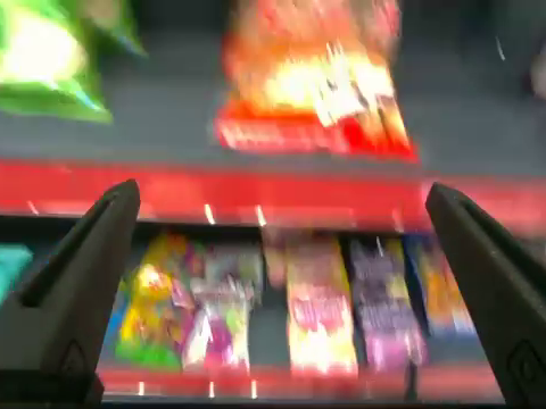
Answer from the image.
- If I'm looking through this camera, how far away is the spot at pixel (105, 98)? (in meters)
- About 0.346 meters from the camera.
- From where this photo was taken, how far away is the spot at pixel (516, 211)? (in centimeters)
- Roughly 33.3 centimeters.
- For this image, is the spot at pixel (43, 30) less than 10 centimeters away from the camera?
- No
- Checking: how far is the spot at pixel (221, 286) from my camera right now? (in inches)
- About 25.3 inches from the camera.
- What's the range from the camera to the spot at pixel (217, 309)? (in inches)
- 24.3 inches or so.
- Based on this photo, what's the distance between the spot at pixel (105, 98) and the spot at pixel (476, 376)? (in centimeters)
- Best guess: 71.1 centimeters.
